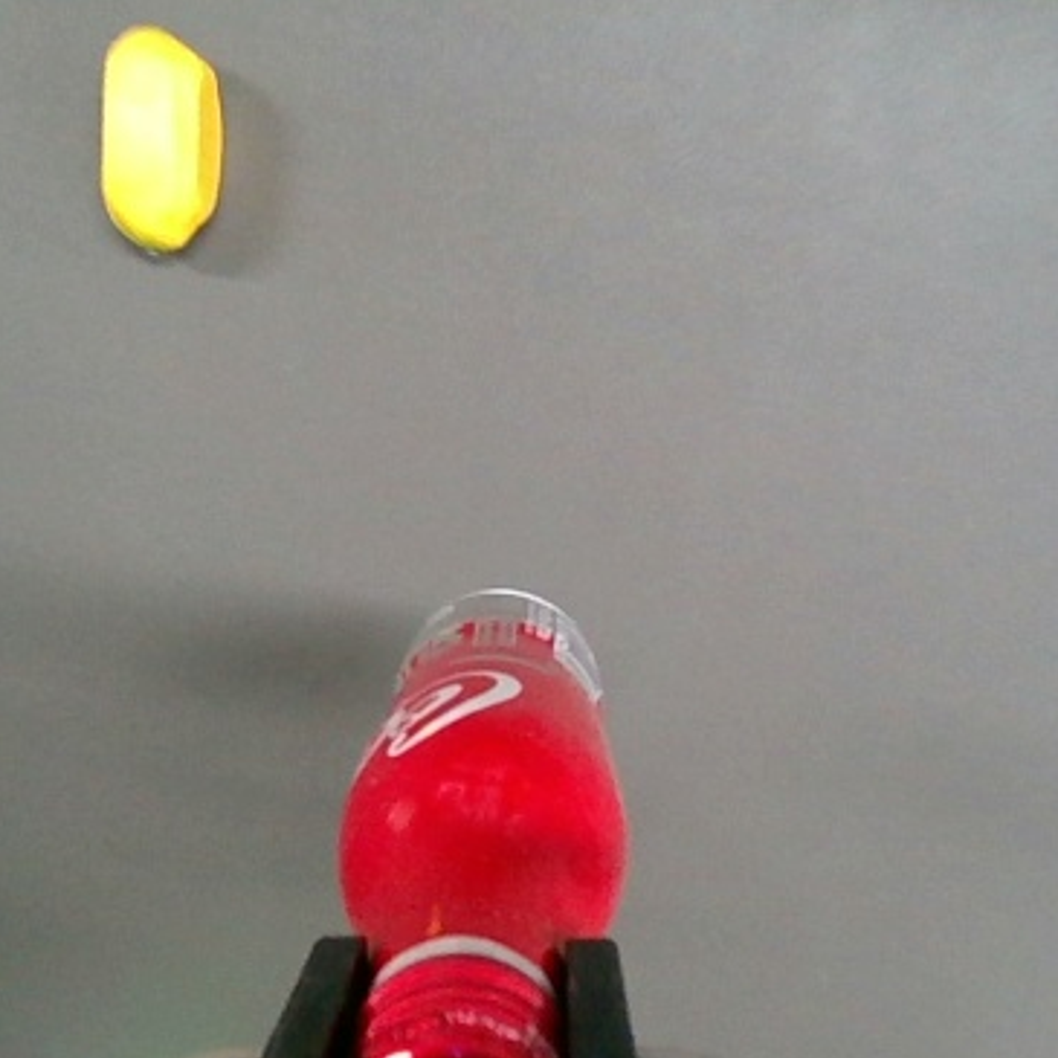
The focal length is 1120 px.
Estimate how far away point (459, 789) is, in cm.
16.8
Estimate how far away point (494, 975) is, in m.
0.130
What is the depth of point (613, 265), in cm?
48.8
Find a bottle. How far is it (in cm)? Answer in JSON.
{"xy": [485, 842], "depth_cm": 16.0}
